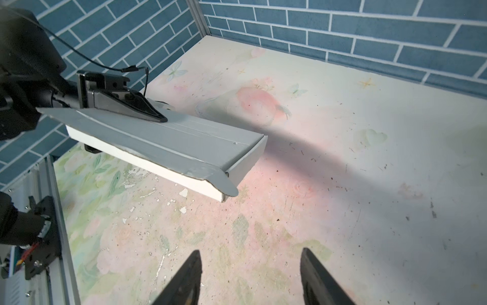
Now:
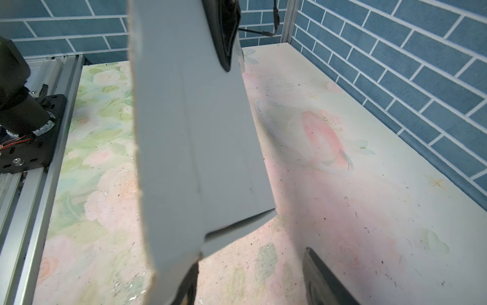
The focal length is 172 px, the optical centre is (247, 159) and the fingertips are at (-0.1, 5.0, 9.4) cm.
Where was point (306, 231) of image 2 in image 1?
[265, 189]
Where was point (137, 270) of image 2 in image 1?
[150, 289]
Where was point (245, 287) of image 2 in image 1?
[230, 257]
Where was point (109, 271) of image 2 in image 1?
[131, 300]
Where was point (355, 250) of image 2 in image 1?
[308, 181]
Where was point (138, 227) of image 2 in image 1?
[139, 259]
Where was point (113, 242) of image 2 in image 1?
[126, 279]
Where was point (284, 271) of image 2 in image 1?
[256, 229]
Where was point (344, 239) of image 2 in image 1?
[296, 178]
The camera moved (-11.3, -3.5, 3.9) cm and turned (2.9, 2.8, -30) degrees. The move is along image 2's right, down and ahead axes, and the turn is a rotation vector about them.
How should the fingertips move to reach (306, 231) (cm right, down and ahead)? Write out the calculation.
Match in image 1: (265, 189)
Lens distortion: small
Corrected for the turn = (265, 189) rotated by (-2.9, -2.8, 30) degrees = (237, 201)
Disparity in x = 237 − 306 = -69 px
Pixels from centre = 237 − 247 = -10 px
Depth = (focal length × move right − pixels from centre × move ahead) / disparity = (172 × (-11.3) − (-10) × 3.9) / (-69) = (-1943.6 − (-39)) / (-69) = -1904.6 / (-69) = 27.6 cm
Right of the camera ≈ 9.4 cm
Down from the camera ≈ 10.7 cm
Offset = (right, down, depth) − fingertips = (9.4, 10.7, 27.6) − (-0.1, 5.0, 9.4) = (9.5, 5.7, 18.2) cm
Between the fingers? no
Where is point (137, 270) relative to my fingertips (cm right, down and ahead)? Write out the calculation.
Match in image 1: (150, 289)
Lens distortion: small, but non-square pixels can throw off triangulation
Depth by eye ≈ 23.0 cm
Right of the camera ≈ -14.9 cm
Down from the camera ≈ 13.9 cm
Offset = (right, down, depth) − fingertips = (-14.9, 13.9, 23.0) − (-0.1, 5.0, 9.4) = (-14.8, 8.9, 13.6) cm
Between the fingers? no
